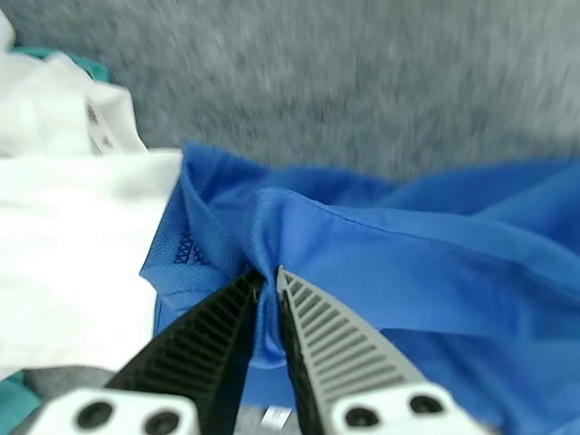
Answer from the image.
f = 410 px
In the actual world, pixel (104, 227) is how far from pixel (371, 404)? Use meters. Approx. 0.158 meters.
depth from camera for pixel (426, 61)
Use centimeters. Approx. 21.5 centimeters.
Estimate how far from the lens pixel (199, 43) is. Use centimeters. Approx. 21.0 centimeters.
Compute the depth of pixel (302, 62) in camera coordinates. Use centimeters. Approx. 21.3 centimeters.
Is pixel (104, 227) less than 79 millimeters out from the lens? No.
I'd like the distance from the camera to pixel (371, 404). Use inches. Approx. 2.9 inches.
